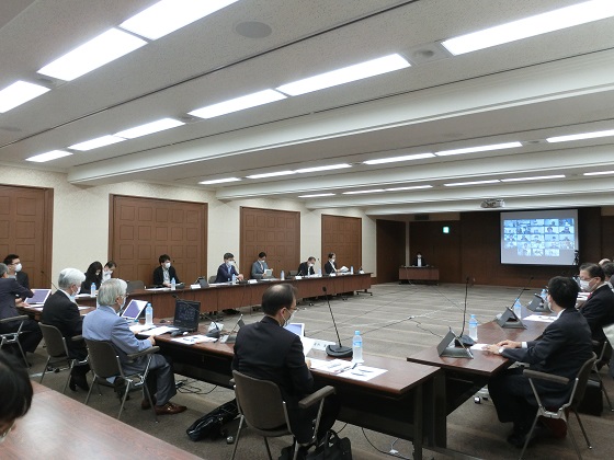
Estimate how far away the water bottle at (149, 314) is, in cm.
475.0
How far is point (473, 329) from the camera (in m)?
3.832
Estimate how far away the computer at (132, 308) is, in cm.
508.5
